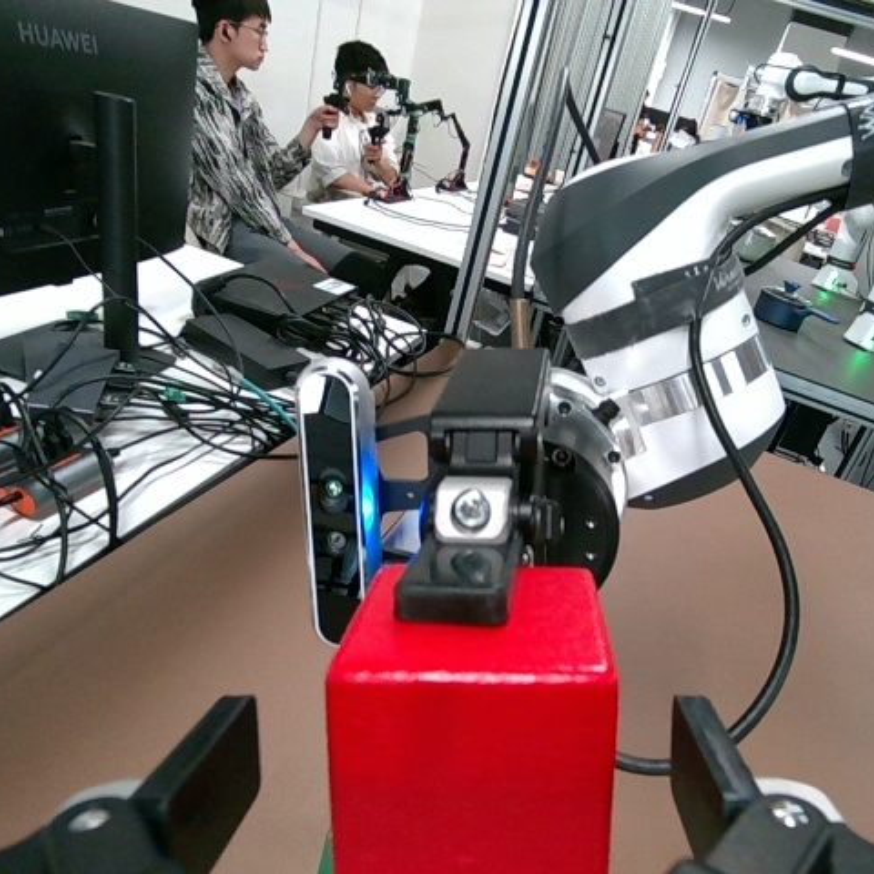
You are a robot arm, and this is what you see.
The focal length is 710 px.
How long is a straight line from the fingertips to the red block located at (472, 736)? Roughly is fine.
2 cm.
